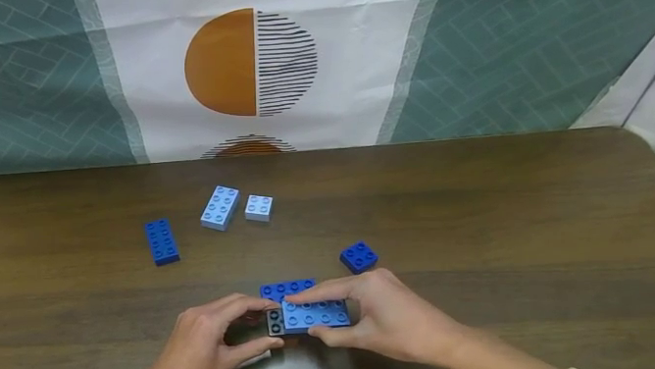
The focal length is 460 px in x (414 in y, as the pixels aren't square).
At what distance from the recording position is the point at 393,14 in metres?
0.551

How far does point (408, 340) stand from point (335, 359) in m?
0.142

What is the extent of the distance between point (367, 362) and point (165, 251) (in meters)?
0.279

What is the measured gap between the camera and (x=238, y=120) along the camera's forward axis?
0.617 meters

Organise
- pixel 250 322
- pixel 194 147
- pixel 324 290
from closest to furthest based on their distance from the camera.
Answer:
1. pixel 324 290
2. pixel 250 322
3. pixel 194 147

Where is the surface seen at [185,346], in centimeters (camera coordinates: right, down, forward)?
(-13.3, 17.1, 41.1)

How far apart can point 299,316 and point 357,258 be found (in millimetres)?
137

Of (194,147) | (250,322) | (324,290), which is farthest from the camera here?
(194,147)

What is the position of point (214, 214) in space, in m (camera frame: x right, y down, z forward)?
(-0.145, 0.042, 0.590)

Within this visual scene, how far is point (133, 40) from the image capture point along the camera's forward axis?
49.4 cm

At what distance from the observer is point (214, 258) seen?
1.865ft

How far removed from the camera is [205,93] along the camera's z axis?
0.566m

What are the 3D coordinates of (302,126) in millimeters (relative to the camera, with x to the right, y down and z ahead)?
(-36, -86, 648)

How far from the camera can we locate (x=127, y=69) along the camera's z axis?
0.517 metres

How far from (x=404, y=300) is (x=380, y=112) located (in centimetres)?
32.9

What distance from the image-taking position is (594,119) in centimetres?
74.3

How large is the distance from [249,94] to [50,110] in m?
0.252

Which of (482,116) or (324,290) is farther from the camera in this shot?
(482,116)

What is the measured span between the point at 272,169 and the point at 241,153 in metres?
0.055

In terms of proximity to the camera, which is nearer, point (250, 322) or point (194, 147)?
point (250, 322)

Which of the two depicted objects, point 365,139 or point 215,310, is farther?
point 365,139

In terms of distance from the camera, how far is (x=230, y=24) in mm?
511

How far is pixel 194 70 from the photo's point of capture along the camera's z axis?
0.542 meters
